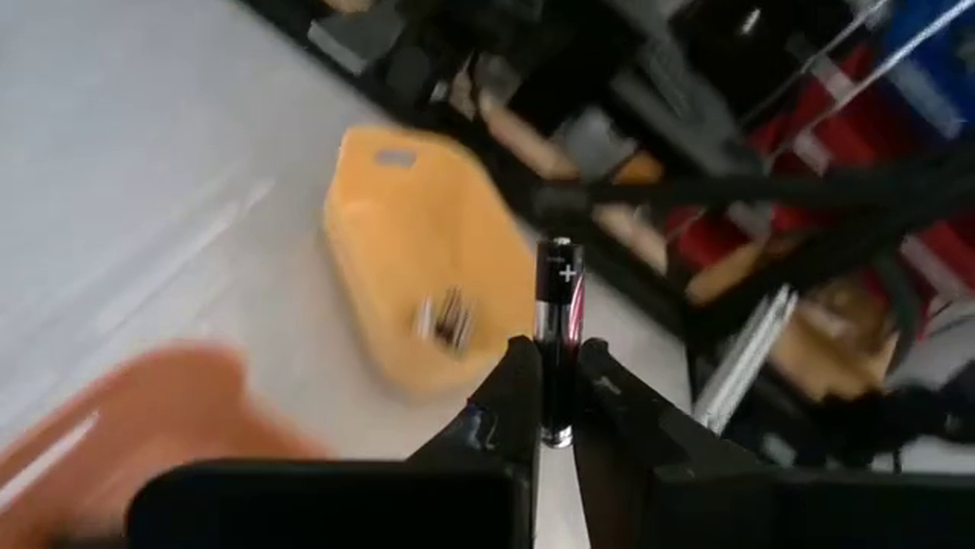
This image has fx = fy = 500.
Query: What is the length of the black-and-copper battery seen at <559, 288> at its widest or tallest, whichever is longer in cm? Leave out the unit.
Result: 4.1
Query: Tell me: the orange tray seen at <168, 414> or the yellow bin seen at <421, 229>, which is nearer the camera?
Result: orange tray
